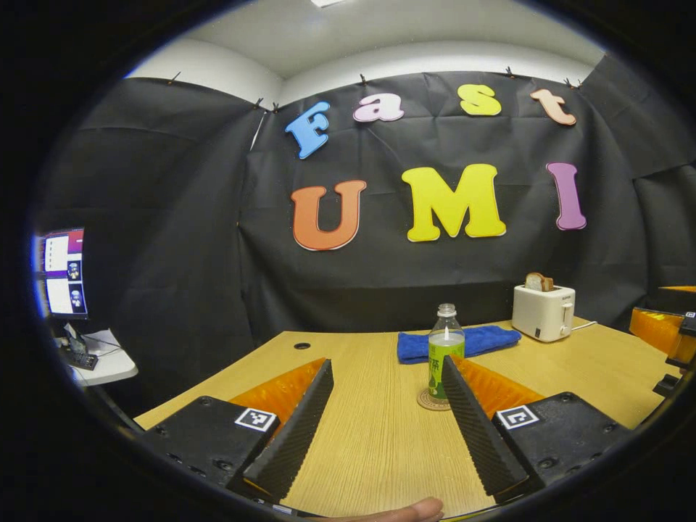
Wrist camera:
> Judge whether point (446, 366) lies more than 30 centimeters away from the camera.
Nope
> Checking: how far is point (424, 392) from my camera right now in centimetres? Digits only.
33.5
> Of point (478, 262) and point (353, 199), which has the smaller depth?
point (478, 262)
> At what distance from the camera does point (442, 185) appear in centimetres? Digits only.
66.6
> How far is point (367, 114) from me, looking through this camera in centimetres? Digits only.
76.3
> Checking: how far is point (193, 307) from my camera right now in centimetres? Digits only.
63.7
